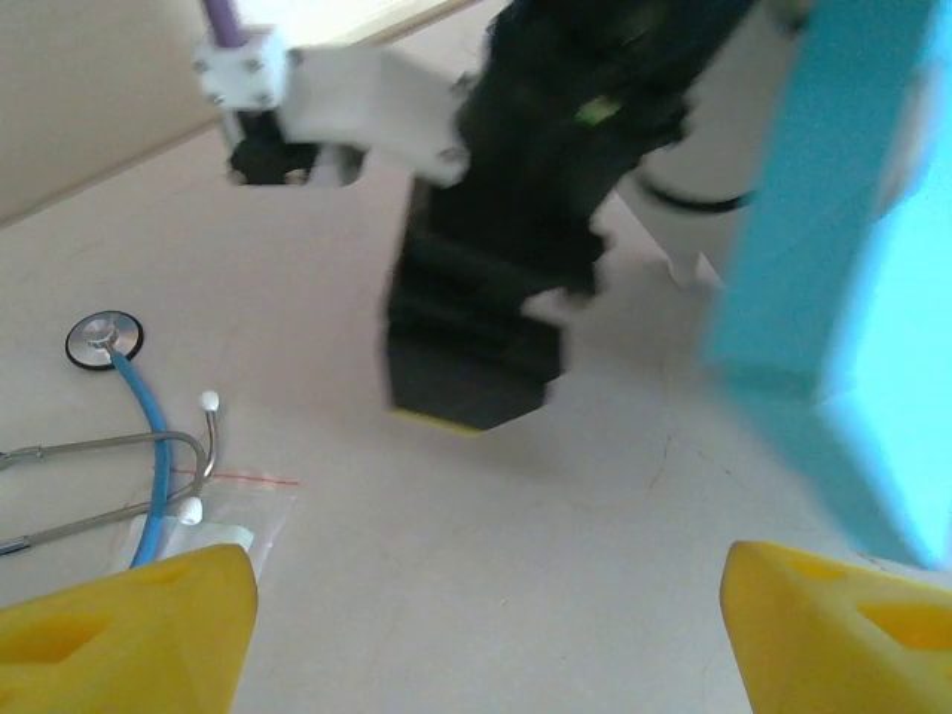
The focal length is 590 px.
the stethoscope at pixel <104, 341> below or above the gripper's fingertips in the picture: above
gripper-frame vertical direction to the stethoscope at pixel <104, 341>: down
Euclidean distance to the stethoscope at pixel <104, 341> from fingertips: 37.6 cm
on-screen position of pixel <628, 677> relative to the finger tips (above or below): below
